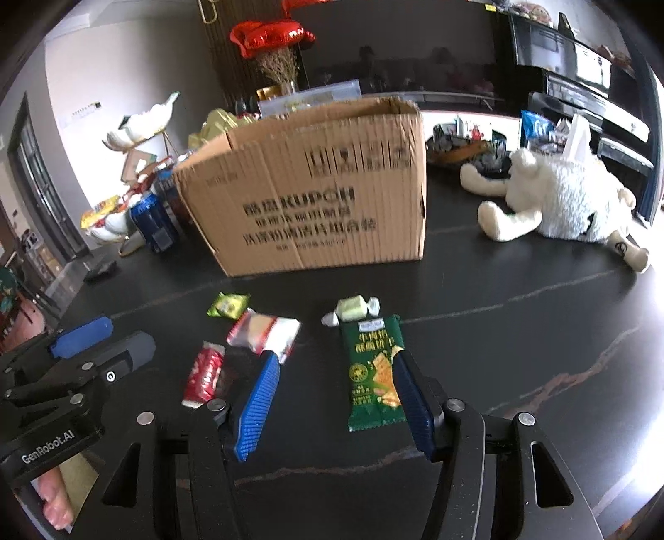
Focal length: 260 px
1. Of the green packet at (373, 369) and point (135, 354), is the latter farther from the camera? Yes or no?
no
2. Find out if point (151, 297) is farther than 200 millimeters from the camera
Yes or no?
yes
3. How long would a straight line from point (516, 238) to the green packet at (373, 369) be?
247 millimeters
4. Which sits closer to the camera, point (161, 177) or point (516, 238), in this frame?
point (516, 238)
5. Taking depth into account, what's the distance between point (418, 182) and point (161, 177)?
423 millimeters
